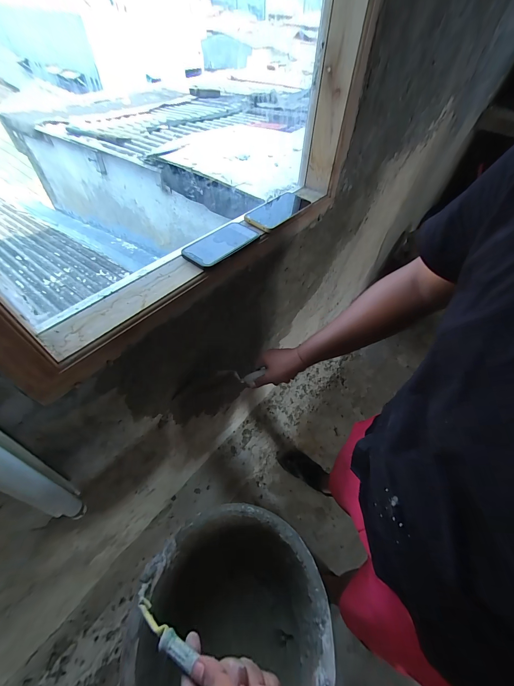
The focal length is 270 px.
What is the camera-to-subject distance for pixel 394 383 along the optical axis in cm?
155.1

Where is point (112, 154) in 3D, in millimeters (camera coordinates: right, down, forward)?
(-774, -1013, 1467)

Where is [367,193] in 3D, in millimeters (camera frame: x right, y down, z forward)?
(367, -494, 904)

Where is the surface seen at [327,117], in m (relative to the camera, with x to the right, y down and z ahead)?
(0.149, -0.475, 0.575)

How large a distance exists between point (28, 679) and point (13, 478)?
1.00 m

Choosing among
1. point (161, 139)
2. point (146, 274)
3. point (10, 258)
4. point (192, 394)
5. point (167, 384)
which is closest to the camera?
point (146, 274)

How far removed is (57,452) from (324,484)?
1.02m

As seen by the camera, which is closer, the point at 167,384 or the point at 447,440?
the point at 447,440

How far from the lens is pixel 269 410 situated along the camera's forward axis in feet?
4.47

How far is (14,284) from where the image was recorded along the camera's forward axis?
1.88 meters

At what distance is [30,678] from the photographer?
0.80 m

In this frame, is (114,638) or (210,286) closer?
(210,286)

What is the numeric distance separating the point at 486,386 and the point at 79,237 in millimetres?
2843

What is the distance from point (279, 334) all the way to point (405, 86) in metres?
0.74

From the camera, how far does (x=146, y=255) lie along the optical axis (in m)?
1.96

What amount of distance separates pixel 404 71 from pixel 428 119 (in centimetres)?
44.5

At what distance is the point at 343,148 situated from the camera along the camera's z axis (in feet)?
2.02

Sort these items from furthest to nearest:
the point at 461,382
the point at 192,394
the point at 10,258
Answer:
1. the point at 10,258
2. the point at 192,394
3. the point at 461,382

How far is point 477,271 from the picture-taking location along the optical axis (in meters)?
0.23

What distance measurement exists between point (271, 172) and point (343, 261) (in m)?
0.53

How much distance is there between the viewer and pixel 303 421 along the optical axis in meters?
1.39

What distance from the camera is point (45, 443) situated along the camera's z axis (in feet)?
1.34

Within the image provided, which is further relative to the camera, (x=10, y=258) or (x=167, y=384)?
(x=10, y=258)
